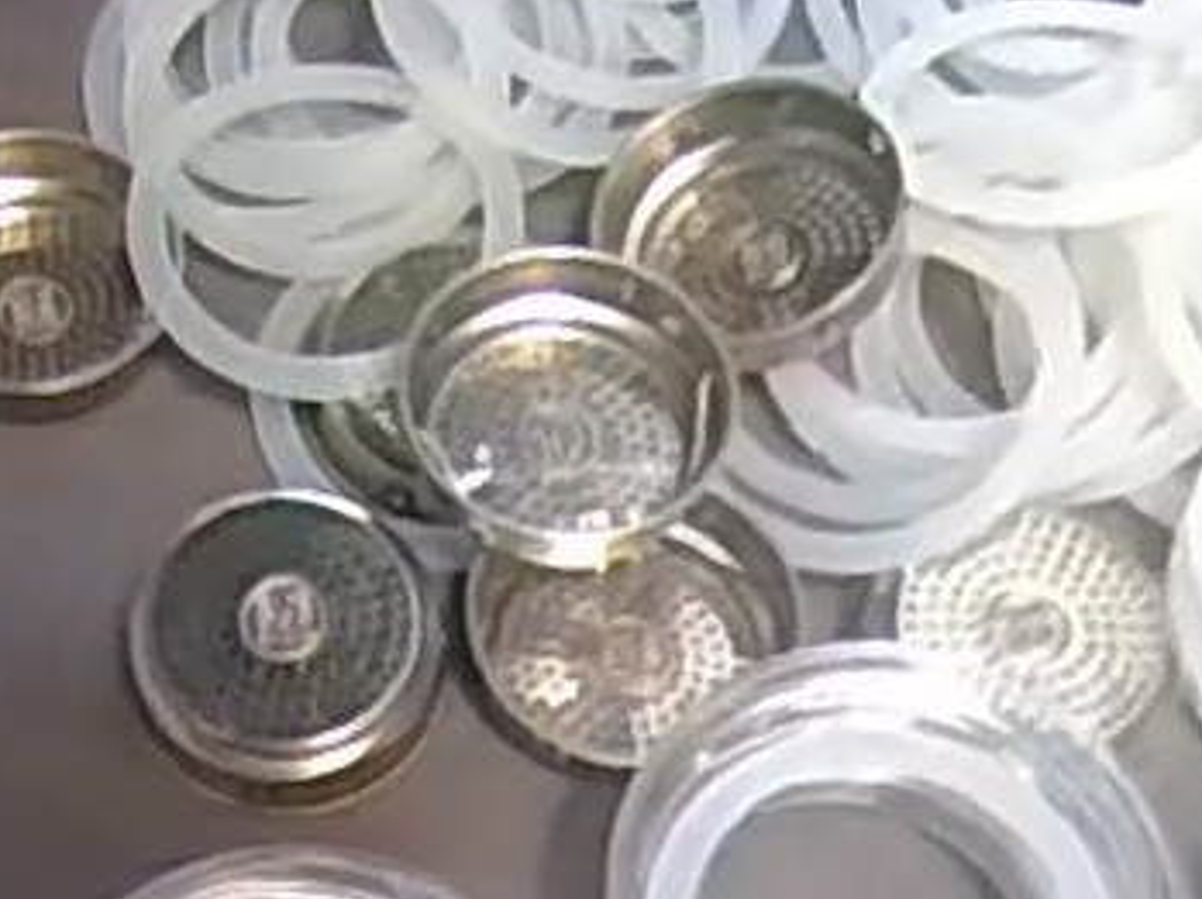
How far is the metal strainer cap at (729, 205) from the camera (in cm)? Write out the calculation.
Edges: (643, 123), (869, 309)
Real size ≈ 4.3 cm
Size in the image = √((869 − 643)² + (309 − 123)²) = 293 px
Focal length ≈ 2450 px
Distance = focal length × real size / size in the image = 2450 × 4.3 / 293 = 36.0 cm
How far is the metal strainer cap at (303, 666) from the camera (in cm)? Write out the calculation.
Edges: (125, 646), (443, 646)
Real size ≈ 4.3 cm
Size in the image = 443 − 125 = 318 px
Distance = focal length × real size / size in the image = 2450 × 4.3 / 318 = 33.1 cm
